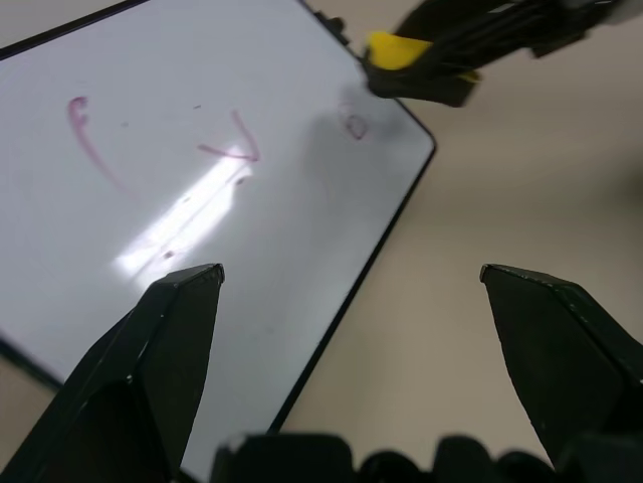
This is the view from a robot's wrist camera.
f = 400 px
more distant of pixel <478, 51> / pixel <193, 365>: pixel <478, 51>
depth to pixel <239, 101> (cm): 24.0
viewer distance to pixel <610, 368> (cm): 6.1
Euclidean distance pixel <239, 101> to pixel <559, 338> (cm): 21.9
